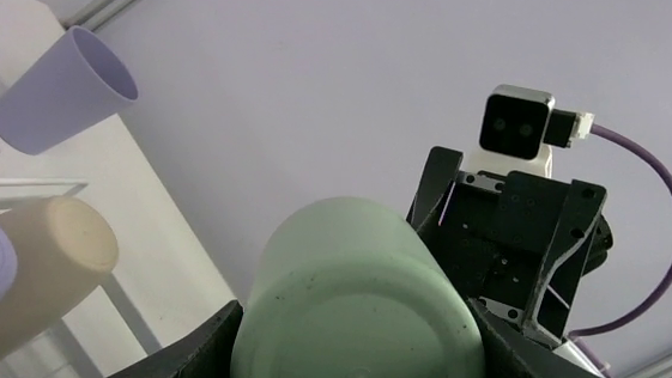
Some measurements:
**Question:** I'm curious how long the purple cup near (79,83) is.
A) 14.3 cm
B) 24.5 cm
**Answer:** A) 14.3 cm

**Question:** Any idea how far the beige cup near (62,241) is from the green cup near (358,366)?
A) 12.5 cm
B) 22.1 cm
**Answer:** B) 22.1 cm

**Question:** From where this photo was taken, how far away is the purple cup near (79,83)?
A) 45.0 cm
B) 79.2 cm
**Answer:** A) 45.0 cm

